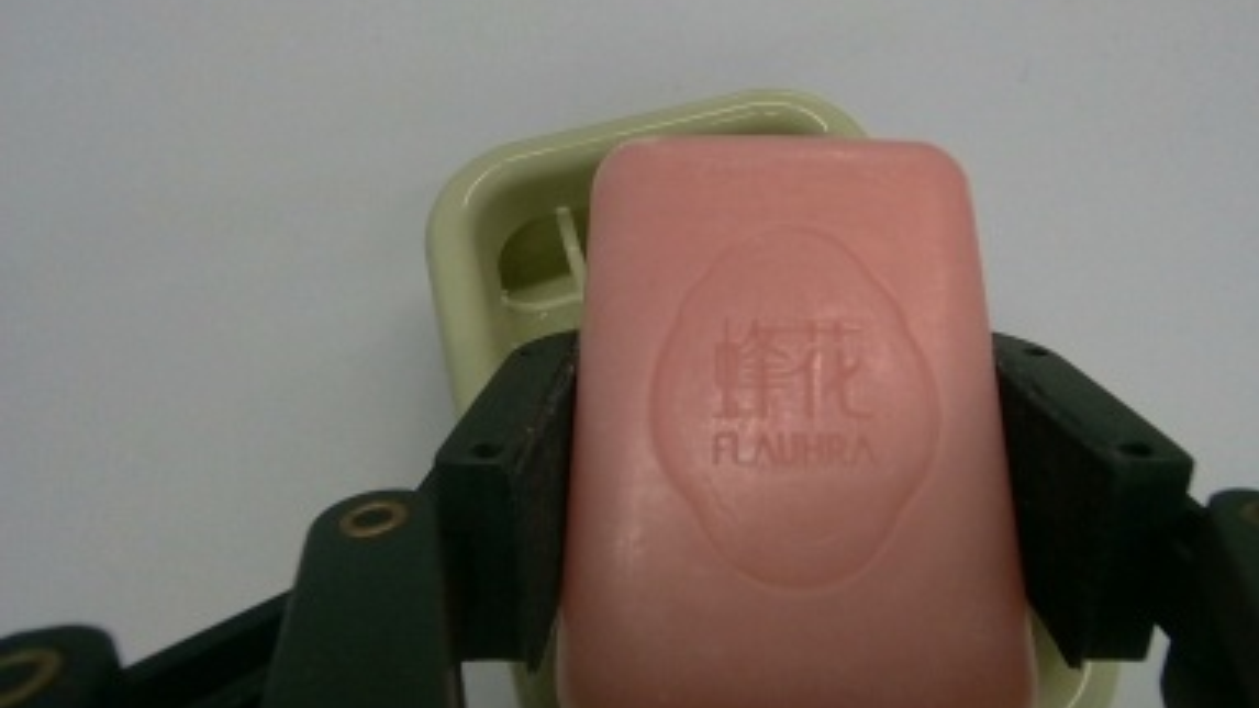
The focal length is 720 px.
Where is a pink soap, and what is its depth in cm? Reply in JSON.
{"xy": [792, 591], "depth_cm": 7.1}
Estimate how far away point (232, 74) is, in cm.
17.8
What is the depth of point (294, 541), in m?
0.133
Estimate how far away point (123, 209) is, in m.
0.161
